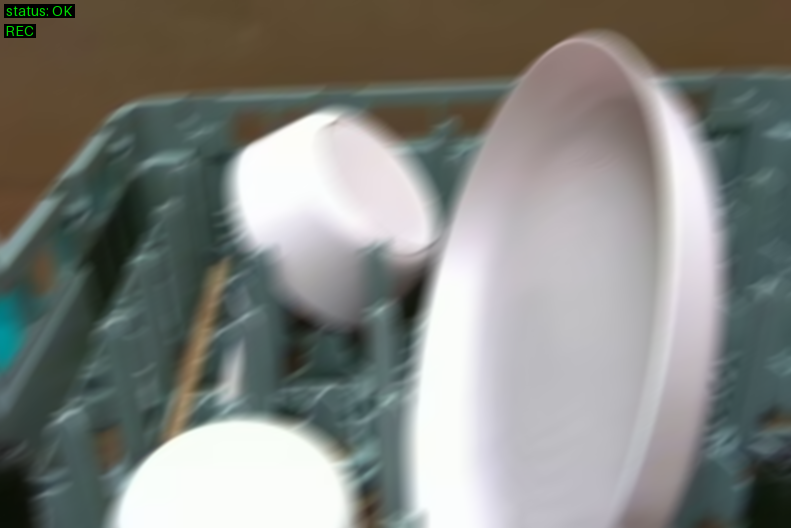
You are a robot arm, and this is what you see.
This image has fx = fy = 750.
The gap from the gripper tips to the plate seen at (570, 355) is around 17.0 centimeters.
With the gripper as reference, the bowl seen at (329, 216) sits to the left.
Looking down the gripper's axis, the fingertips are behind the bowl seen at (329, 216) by 24.3 centimeters.
